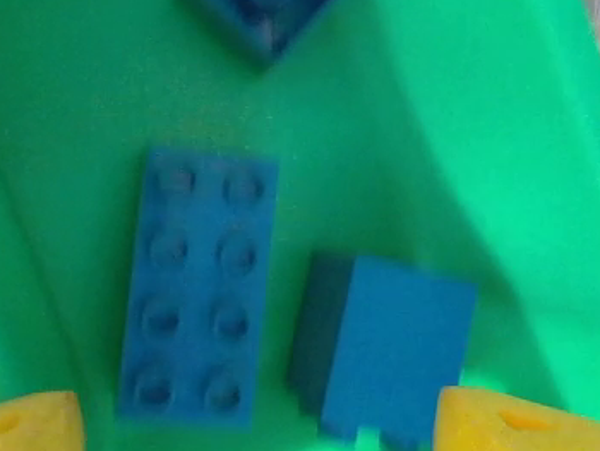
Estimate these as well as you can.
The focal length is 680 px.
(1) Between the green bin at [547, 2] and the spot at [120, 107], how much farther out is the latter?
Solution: ~0.053 m
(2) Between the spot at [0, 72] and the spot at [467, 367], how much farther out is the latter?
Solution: ~0.038 m
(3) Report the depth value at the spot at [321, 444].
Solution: ~0.185 m
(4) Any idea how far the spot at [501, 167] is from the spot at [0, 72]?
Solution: ~0.120 m
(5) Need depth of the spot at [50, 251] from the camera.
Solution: ~0.164 m
